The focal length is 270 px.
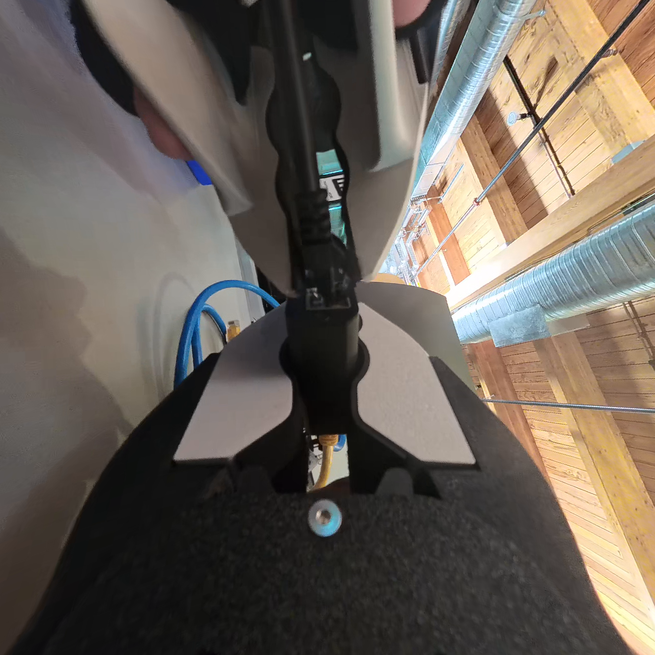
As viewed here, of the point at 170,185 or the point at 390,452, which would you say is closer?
the point at 390,452

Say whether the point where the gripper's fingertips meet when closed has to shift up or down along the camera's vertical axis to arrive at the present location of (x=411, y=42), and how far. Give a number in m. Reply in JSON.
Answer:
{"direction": "up", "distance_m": 0.067}

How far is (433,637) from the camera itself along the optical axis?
0.123 ft

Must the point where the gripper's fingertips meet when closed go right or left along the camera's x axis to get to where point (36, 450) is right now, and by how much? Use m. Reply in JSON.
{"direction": "left", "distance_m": 0.086}

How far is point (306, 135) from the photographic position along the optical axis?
0.063 metres

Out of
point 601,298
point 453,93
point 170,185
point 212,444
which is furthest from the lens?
point 453,93

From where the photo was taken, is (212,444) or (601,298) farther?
(601,298)

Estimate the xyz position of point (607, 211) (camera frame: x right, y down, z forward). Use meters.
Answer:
(1.932, -0.799, 1.895)

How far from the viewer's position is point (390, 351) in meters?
0.095

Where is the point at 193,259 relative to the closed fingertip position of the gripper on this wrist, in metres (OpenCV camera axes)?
(-0.123, -0.053, 0.112)

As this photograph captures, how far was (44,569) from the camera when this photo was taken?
7.6 centimetres

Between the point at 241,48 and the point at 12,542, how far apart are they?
148 mm

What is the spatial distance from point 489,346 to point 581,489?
75.91 inches

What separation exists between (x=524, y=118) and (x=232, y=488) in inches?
161.50

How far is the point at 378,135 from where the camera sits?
7.2 cm

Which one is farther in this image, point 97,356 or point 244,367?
point 97,356

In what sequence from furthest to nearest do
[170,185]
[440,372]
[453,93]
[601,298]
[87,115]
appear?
1. [453,93]
2. [601,298]
3. [170,185]
4. [87,115]
5. [440,372]

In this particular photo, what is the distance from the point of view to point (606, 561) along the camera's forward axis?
123.06 inches

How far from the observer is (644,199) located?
177.9cm

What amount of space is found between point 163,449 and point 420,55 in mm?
120

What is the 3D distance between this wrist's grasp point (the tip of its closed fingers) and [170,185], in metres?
0.204

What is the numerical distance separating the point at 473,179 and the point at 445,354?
12.194 ft

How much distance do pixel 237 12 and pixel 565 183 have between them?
3.555 meters

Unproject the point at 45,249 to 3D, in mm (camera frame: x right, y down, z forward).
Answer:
(-104, -29, 101)

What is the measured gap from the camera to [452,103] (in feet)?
9.710

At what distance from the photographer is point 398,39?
73 millimetres

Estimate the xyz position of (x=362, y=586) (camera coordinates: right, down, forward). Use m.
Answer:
(0.005, 0.039, 0.042)
